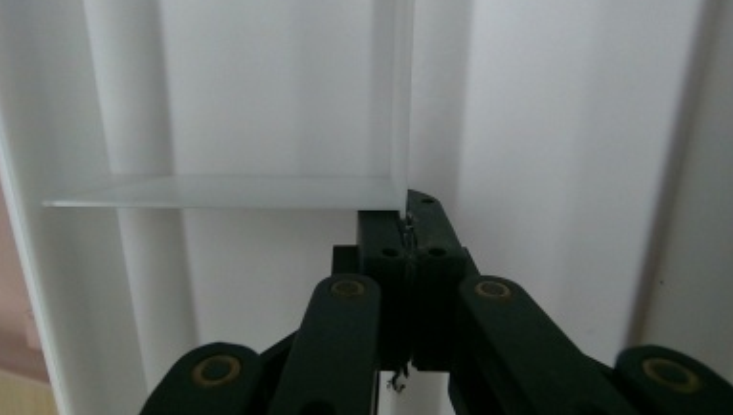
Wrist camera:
the spot at (171,37) z distance from camera = 16.7 centimeters
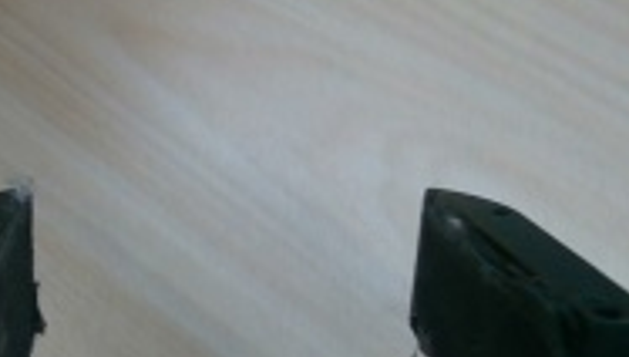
the spot at (35,85) z distance from camera = 17.3 centimeters
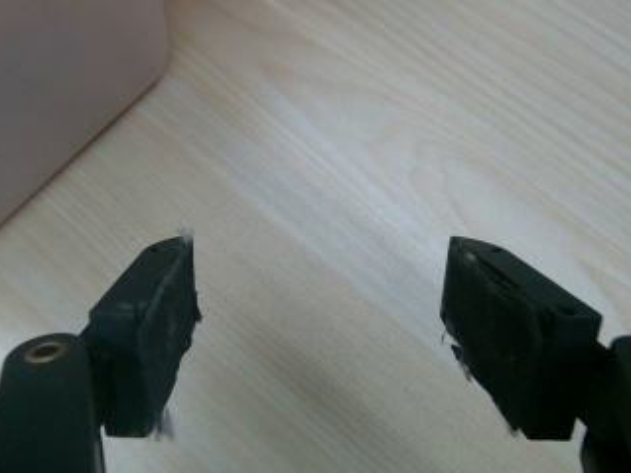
the spot at (515,367) z distance from camera = 7.6 centimeters
